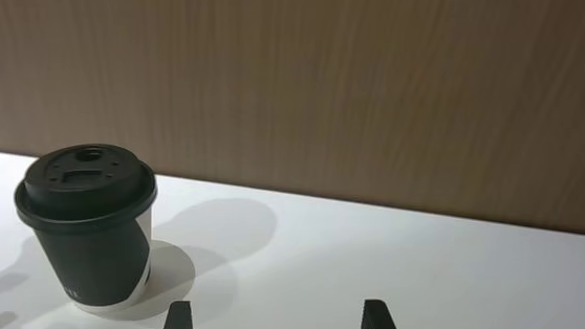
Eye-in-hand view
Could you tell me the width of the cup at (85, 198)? 7.3 cm.
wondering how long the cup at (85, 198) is 12.1 cm.
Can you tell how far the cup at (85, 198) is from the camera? 25.1 cm.
